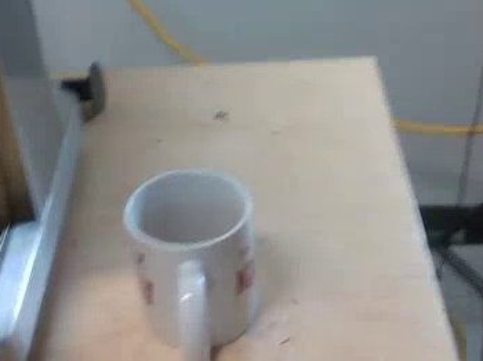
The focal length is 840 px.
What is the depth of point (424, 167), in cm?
158.9
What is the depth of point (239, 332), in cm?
56.6
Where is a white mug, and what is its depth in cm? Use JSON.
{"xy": [188, 218], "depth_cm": 58.8}
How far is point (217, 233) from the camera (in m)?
0.59
